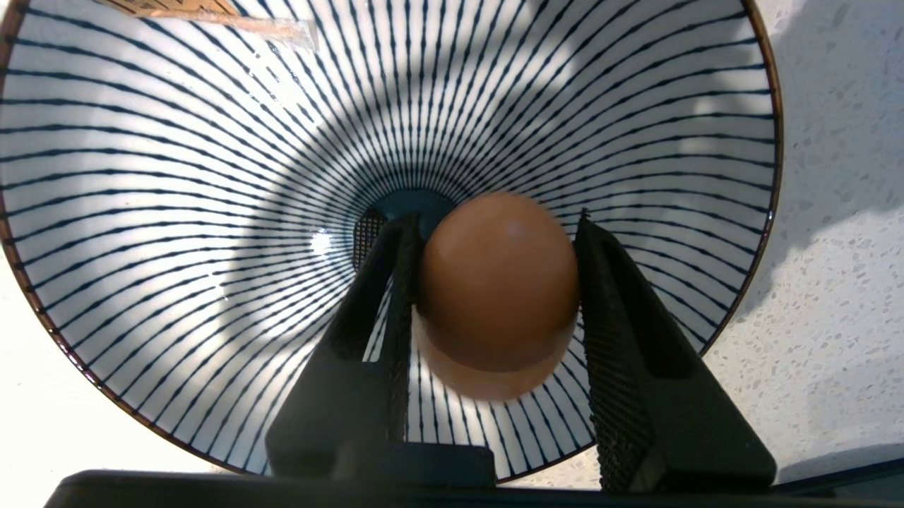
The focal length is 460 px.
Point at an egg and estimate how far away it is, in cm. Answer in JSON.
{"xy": [497, 297], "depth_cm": 10.0}
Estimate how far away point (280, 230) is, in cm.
13.3
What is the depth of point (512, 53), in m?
0.118
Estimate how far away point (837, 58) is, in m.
0.130
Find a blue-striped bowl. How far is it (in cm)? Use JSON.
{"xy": [208, 145], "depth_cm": 11.6}
